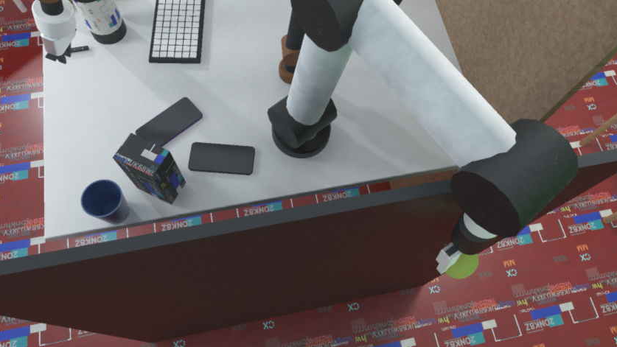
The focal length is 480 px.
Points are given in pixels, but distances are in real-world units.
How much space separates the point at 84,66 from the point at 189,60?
26.7 cm

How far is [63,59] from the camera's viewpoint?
3.572 feet

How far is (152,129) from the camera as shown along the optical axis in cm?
117.2

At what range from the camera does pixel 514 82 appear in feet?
3.451

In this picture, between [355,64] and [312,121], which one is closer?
[312,121]

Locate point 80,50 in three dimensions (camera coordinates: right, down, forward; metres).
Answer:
(-0.584, -0.316, 1.246)

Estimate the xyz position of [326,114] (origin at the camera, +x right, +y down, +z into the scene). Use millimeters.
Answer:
(40, -133, 1081)

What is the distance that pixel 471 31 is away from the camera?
47.32 inches

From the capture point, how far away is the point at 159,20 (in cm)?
128.4

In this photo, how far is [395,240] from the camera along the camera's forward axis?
3.205ft

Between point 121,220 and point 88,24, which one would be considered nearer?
point 121,220

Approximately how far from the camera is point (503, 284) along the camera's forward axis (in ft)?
6.581

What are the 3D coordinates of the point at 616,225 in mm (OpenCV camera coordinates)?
(1379, 231, 2129)

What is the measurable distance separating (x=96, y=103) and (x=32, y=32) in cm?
150.0

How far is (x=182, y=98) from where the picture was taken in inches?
47.56

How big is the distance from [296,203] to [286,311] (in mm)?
486

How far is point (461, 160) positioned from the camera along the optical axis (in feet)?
2.067

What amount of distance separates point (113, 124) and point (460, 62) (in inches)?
35.79

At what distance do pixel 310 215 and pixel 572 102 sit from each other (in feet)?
7.068

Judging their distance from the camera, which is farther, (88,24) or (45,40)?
(88,24)

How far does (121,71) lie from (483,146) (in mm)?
969
